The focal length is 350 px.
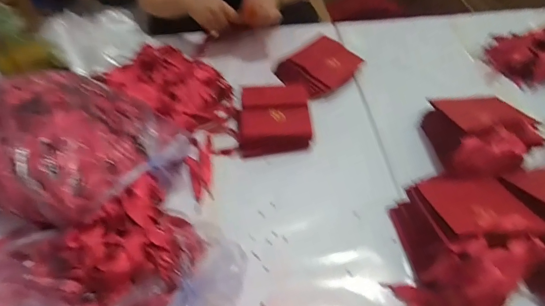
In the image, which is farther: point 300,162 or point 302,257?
point 300,162

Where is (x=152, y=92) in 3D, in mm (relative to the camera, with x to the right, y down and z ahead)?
(-257, -129, 752)

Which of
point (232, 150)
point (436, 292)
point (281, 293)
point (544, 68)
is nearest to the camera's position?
point (436, 292)

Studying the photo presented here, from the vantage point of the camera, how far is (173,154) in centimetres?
62.3

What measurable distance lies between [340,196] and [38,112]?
54.4 cm

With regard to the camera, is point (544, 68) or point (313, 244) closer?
point (313, 244)

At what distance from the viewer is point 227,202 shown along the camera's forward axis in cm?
64.4

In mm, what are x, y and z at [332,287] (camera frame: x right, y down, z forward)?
(95, 212, 556)

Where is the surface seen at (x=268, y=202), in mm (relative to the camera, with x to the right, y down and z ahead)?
(-6, 91, 641)

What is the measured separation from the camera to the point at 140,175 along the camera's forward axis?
565mm

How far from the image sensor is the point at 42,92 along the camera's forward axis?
62.1 cm

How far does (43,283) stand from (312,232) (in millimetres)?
406

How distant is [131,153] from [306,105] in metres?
0.343

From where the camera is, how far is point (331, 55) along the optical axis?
2.788 feet

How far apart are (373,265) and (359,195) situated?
0.406 feet

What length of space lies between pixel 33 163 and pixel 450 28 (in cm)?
101.8

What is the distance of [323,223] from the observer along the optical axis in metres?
0.611

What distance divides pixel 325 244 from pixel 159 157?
1.044ft

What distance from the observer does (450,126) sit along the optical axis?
63.3 cm

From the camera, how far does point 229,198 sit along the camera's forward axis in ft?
2.131

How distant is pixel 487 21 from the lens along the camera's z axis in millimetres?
937

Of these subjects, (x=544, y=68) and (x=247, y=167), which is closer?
(x=247, y=167)

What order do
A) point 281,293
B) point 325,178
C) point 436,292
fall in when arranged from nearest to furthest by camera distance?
1. point 436,292
2. point 281,293
3. point 325,178
